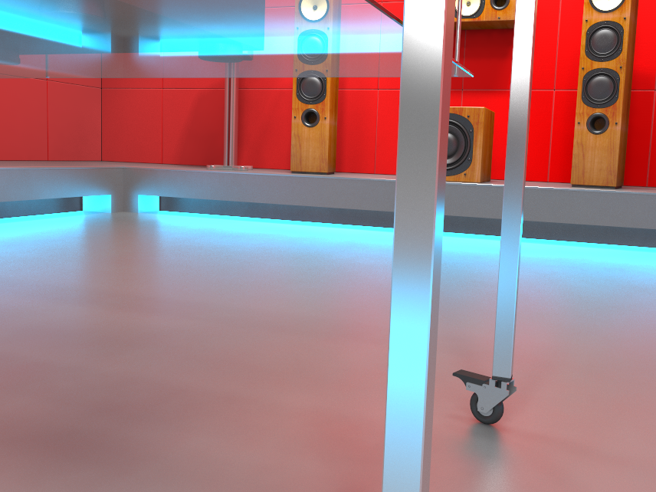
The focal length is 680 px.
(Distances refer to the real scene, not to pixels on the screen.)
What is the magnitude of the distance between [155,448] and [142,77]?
1.86ft

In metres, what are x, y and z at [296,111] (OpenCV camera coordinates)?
(-0.17, -0.71, 3.59)

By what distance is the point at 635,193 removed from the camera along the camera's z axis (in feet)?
9.27

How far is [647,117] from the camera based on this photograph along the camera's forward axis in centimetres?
348

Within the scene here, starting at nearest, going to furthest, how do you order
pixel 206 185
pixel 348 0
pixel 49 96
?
1. pixel 348 0
2. pixel 206 185
3. pixel 49 96

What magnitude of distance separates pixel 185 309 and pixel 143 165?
2817 millimetres

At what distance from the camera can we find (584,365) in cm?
123

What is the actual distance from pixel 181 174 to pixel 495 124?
5.74 feet

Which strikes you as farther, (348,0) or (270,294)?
(270,294)

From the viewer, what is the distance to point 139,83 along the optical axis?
4590mm

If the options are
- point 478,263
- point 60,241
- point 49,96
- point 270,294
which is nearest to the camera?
point 270,294

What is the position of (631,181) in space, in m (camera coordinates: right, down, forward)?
(1.60, -0.34, 3.55)

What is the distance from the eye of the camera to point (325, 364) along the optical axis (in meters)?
1.19

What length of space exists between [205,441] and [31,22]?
1.73ft

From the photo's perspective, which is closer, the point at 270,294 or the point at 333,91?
the point at 270,294

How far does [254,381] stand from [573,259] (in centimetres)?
181

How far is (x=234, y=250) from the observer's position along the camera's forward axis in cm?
248

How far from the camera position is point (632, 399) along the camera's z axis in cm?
106

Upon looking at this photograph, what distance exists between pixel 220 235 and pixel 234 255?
551 millimetres

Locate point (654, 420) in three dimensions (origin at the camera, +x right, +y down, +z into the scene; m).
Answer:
(0.47, 0.25, 0.98)

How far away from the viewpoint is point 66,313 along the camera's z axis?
1496 mm

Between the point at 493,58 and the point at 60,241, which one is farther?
the point at 493,58

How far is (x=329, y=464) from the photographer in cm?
81
